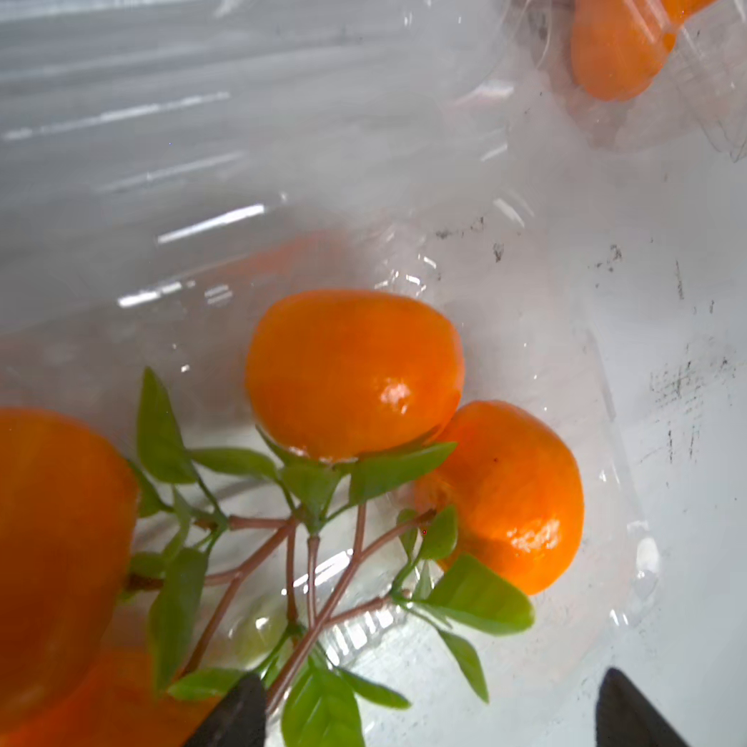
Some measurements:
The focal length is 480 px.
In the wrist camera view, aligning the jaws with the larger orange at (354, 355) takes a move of 2cm left and 5cm up.
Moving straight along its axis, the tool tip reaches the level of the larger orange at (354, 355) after 5cm.
